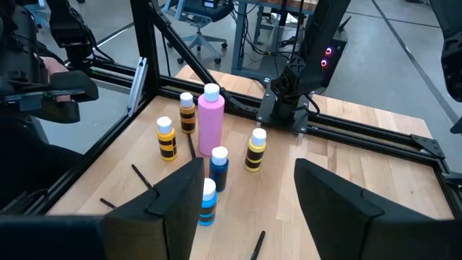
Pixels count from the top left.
Is the gripper more to the left than the blue bottle at x=219, y=162 is? (yes/no) Answer: no
Going 10 cm along the direction the fingers point: short of the blue bottle at x=219, y=162 still? (yes/no) Answer: yes
